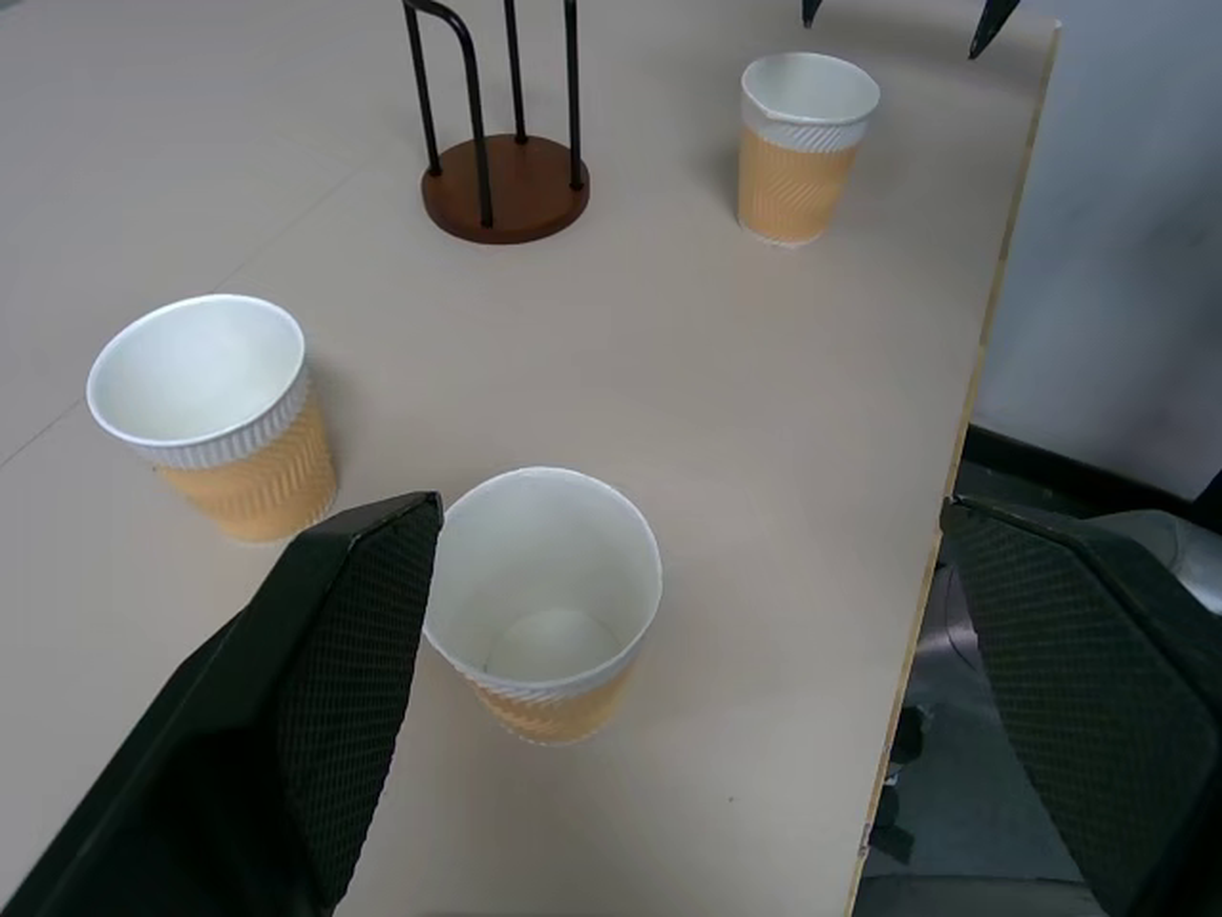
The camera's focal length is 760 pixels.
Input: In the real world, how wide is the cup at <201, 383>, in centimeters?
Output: My estimate is 9.9 cm.
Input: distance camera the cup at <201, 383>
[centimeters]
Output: Depth: 30.2 cm.
